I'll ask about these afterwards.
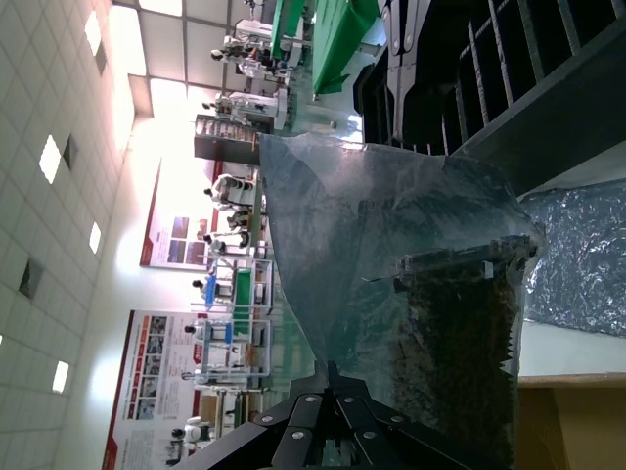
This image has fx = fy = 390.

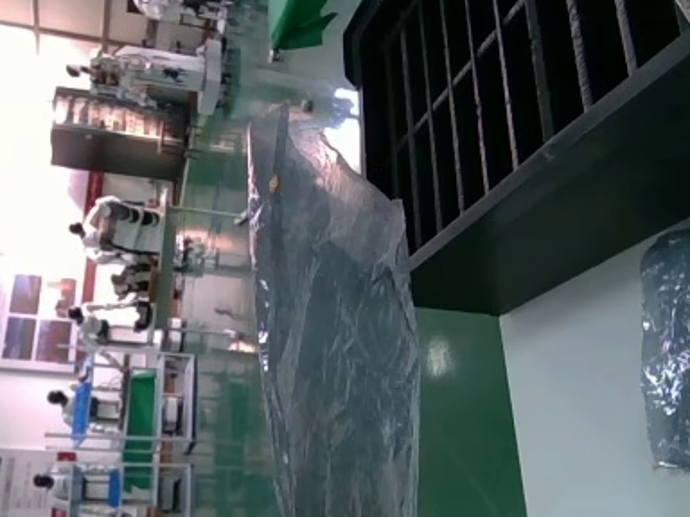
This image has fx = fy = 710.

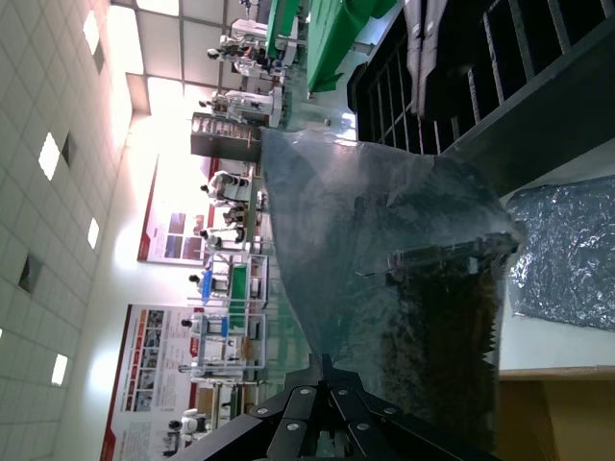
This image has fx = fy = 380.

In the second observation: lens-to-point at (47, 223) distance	8.33 metres
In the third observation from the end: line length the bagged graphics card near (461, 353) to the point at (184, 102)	8.84 metres
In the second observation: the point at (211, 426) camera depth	5.87 metres
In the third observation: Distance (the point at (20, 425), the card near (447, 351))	6.63 metres
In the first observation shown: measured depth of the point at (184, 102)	8.11 metres
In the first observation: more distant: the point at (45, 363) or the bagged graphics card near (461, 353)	the point at (45, 363)
